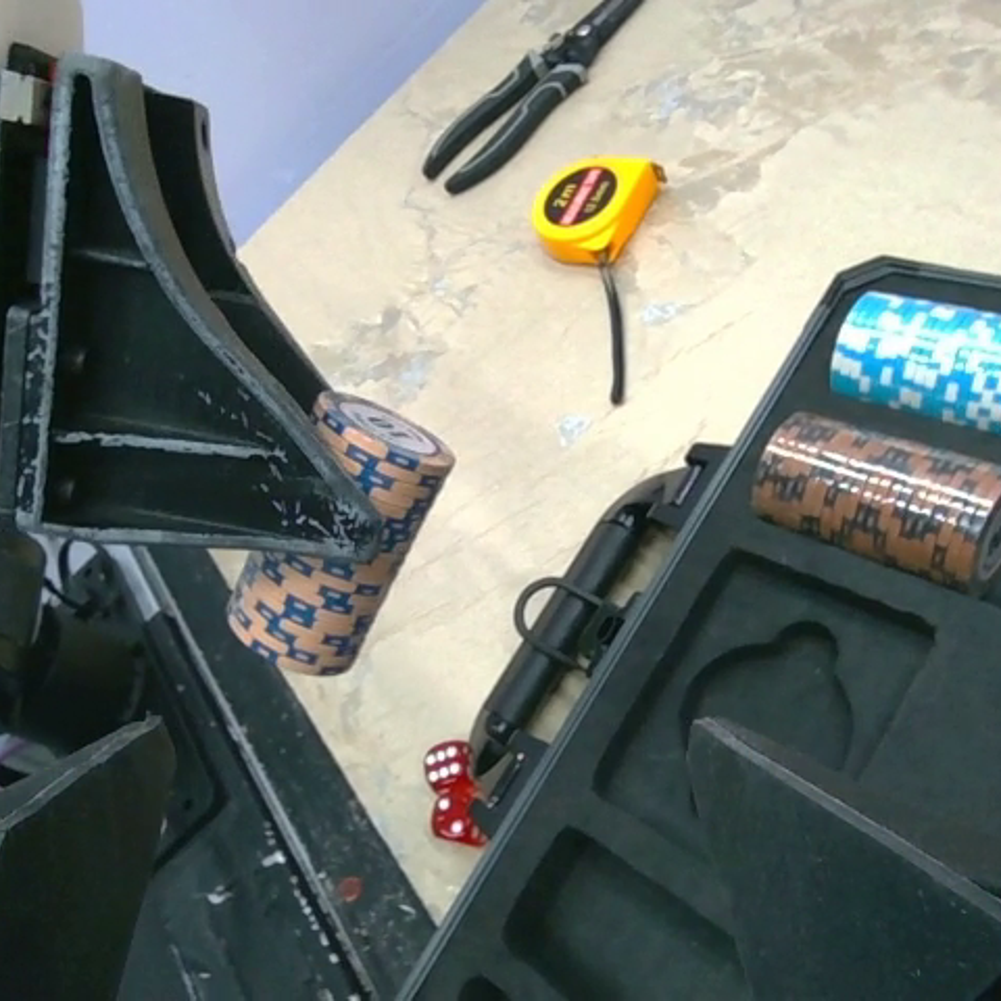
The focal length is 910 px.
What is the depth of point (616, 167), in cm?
46.0
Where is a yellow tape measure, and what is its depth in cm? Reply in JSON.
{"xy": [595, 199], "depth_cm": 45.7}
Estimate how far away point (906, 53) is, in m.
0.428
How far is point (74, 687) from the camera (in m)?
0.431
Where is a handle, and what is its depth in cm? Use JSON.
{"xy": [566, 78], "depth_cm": 53.5}
